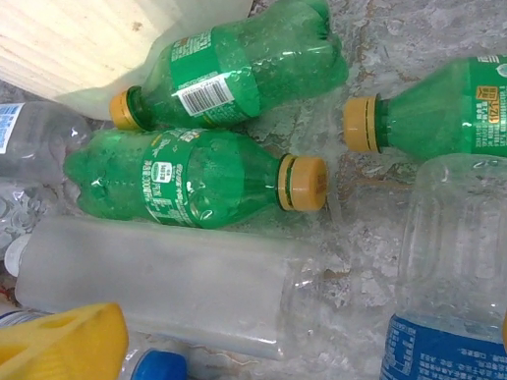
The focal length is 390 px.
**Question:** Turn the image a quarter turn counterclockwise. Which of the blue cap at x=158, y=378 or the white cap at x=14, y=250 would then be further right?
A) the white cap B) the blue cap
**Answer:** B)

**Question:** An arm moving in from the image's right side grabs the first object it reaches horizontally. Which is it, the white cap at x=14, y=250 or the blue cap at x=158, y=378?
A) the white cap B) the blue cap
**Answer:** B)

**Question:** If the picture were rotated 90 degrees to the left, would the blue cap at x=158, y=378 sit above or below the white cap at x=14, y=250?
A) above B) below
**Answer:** A)

